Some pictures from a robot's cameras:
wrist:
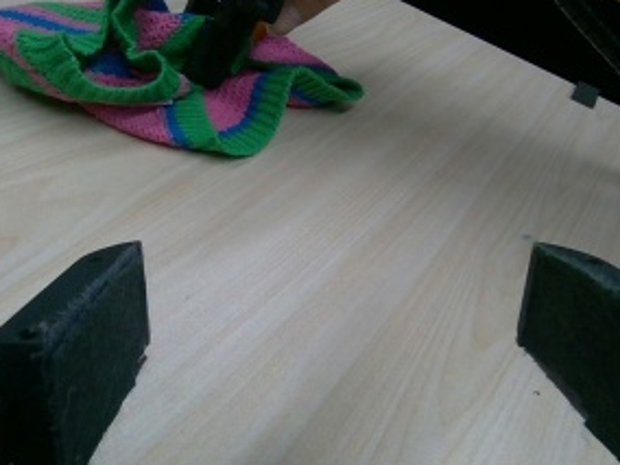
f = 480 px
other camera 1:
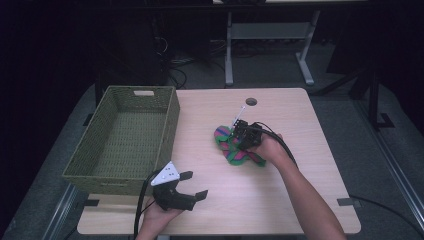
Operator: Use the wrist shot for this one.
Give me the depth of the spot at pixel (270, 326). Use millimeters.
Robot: 183
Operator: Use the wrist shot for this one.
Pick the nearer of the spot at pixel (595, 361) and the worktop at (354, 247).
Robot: spot at pixel (595, 361)
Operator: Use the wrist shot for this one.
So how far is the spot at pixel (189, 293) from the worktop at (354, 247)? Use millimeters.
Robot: 81
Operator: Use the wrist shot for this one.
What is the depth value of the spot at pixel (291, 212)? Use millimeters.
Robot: 231
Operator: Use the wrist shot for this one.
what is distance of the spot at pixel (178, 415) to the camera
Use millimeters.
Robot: 150
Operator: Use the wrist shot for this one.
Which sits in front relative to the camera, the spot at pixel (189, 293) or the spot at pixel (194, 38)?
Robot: spot at pixel (189, 293)
